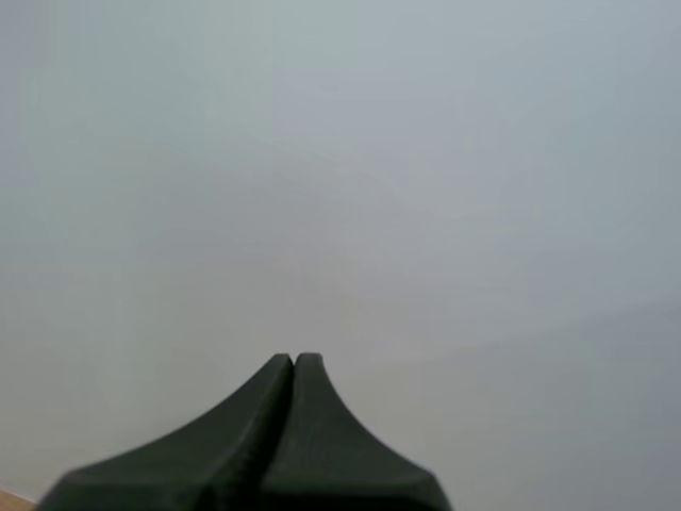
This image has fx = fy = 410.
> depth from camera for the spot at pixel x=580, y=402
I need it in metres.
Estimated at 0.256 metres.
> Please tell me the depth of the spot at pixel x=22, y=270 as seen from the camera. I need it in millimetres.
Around 321 millimetres.
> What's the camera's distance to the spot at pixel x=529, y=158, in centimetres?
The depth is 21.3 centimetres.
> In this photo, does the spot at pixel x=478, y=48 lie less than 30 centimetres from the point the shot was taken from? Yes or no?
yes
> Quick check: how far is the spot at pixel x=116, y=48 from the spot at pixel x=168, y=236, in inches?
Roughly 4.6 inches.
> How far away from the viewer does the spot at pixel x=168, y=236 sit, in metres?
The camera is 0.280 metres from the spot at pixel x=168, y=236.
